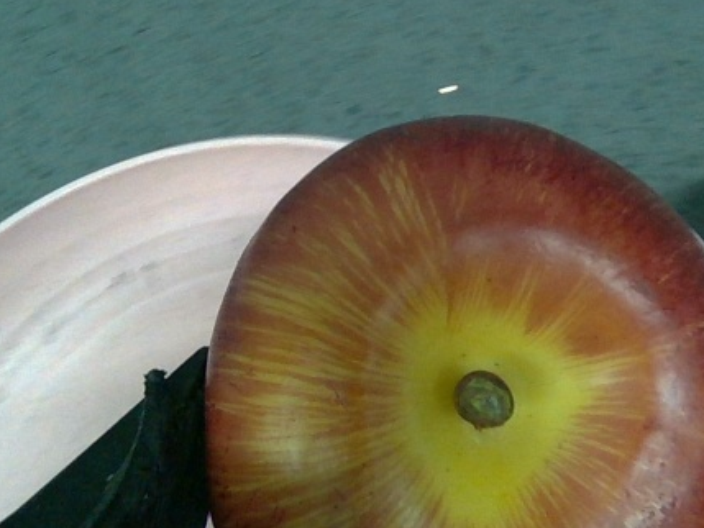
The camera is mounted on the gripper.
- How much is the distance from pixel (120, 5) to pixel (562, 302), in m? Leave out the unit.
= 0.217
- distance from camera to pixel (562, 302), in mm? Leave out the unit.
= 73
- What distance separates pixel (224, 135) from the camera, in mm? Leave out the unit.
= 220
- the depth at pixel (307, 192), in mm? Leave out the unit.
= 85
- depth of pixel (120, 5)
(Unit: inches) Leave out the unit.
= 9.3
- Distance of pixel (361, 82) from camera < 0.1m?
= no
